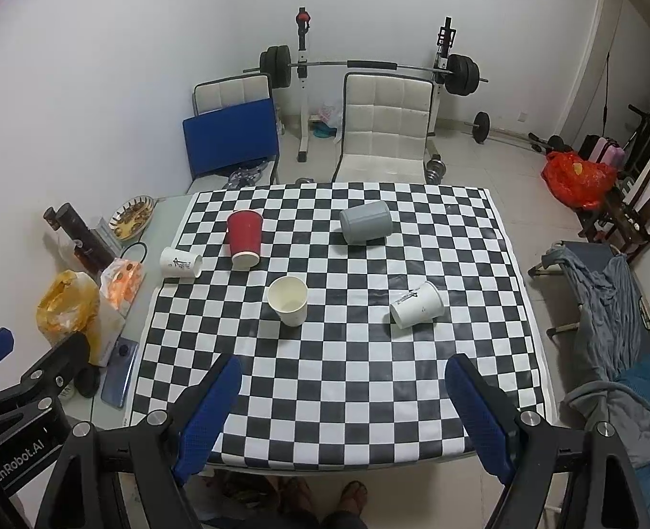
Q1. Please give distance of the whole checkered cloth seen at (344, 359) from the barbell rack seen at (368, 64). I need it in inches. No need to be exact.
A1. 83 inches

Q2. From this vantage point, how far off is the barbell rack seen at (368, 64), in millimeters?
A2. 1828 millimeters

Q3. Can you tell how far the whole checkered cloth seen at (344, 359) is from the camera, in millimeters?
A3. 591 millimeters

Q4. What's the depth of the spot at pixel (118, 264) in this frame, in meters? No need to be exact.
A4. 0.68 meters

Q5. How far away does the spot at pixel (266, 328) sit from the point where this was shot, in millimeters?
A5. 637 millimeters

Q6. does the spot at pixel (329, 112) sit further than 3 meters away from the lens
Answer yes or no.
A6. no

